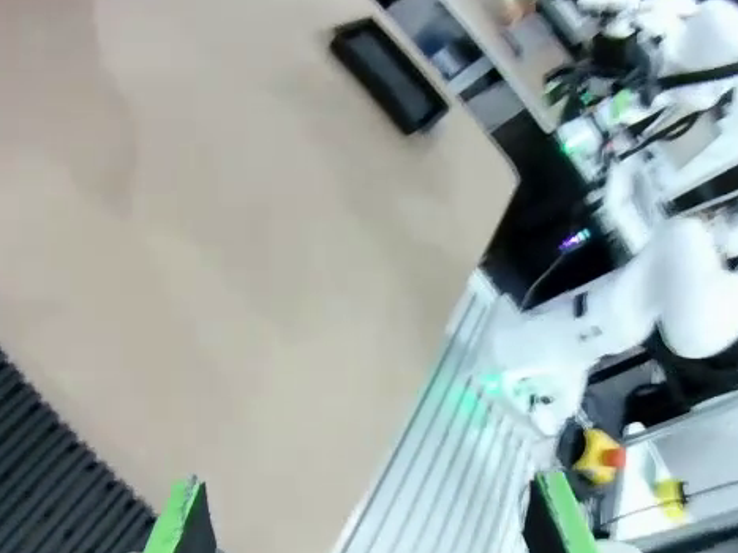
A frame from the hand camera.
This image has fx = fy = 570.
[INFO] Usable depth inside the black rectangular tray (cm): 2
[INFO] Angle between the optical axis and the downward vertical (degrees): 53
